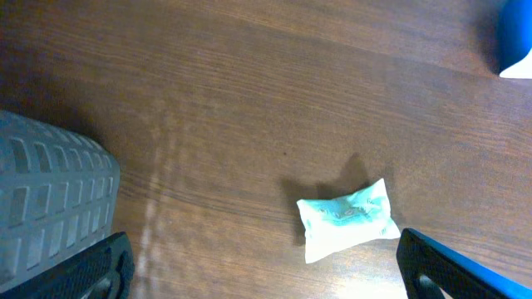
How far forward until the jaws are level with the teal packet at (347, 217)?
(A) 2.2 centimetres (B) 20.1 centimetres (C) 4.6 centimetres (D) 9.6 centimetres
B
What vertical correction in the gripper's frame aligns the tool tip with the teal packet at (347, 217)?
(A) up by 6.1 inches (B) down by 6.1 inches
B
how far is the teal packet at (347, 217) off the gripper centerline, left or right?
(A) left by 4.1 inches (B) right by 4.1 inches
B
